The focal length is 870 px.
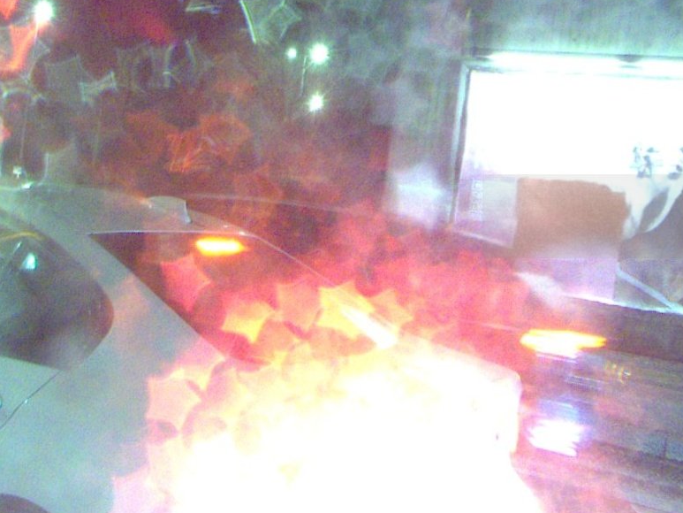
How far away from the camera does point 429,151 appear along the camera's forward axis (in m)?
11.4

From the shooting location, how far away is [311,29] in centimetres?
3574

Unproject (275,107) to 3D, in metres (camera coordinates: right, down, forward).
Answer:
(-2.93, -6.22, 37.51)

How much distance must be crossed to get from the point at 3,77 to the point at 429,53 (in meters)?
59.7

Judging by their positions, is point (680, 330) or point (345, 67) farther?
point (345, 67)

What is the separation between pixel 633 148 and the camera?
414 inches

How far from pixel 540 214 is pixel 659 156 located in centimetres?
141

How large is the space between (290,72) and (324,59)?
10.5 feet

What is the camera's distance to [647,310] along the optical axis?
10.4m

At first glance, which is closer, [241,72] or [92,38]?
[92,38]

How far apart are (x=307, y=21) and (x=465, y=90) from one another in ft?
85.3

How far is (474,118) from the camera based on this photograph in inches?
435

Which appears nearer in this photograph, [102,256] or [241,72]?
[102,256]

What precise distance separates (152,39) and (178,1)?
1.65m

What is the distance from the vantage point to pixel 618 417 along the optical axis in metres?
10.5

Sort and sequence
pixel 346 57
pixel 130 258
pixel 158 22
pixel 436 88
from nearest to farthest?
pixel 130 258, pixel 436 88, pixel 158 22, pixel 346 57

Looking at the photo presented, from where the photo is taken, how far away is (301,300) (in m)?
3.27

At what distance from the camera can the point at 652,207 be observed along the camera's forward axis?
411 inches

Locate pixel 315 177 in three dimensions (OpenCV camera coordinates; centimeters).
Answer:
(-51, -139, 1589)

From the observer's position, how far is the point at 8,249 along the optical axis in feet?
8.18

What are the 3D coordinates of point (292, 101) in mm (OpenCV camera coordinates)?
(-2184, -6465, 37438)

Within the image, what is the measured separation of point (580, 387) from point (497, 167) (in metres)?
6.32

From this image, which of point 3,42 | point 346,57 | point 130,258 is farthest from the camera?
point 3,42
